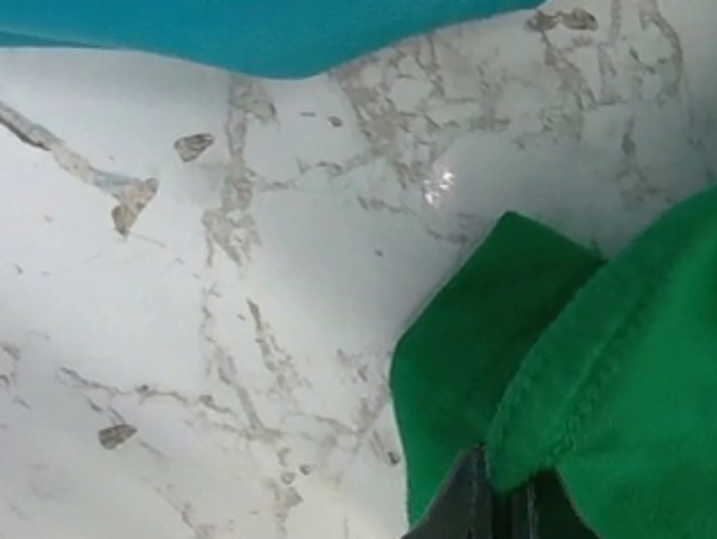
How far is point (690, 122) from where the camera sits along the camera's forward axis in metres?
0.191

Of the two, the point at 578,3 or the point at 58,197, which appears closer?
the point at 578,3

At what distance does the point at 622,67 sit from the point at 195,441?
140 mm

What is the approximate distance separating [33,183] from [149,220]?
0.028 meters

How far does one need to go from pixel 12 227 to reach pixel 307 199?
0.235 feet

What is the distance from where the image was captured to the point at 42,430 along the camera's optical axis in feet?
0.806

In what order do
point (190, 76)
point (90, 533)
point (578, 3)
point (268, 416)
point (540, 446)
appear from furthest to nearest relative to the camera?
1. point (90, 533)
2. point (268, 416)
3. point (190, 76)
4. point (578, 3)
5. point (540, 446)

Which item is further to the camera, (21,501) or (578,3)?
(21,501)

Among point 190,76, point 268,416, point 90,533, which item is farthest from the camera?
point 90,533

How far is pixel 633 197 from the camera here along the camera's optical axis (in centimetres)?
19.8

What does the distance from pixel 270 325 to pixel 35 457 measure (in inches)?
3.02

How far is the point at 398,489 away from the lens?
23.1 cm

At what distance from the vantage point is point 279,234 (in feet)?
0.713

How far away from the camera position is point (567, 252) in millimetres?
199

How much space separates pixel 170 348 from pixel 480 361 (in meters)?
0.080

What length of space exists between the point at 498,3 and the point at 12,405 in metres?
0.159

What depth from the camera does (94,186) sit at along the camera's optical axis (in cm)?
22.3

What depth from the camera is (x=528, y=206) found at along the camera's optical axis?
0.204 metres

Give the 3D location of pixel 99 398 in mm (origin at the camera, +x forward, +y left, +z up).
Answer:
(240, 65, -33)

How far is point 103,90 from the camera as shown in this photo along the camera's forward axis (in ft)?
0.709

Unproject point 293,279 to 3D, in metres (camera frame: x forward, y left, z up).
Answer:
(0.220, 0.015, -0.003)

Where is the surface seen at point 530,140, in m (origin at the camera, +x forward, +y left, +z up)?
(0.200, -0.039, 0.029)

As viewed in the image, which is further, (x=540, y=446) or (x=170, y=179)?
(x=170, y=179)
